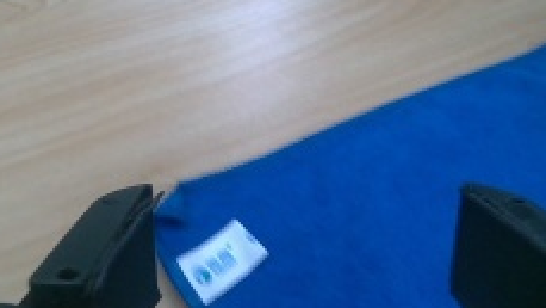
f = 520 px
1. Measure the white care label at pixel (x=220, y=261) for me, longest side. (in centimetres)
3.4
2. Estimate the white care label at pixel (x=220, y=261)'s real width, not how big it looks in the image. (in centimetres)
2.1
3. Find the distance between the white care label at pixel (x=220, y=261) and the camera. (in centimetres)
21.3
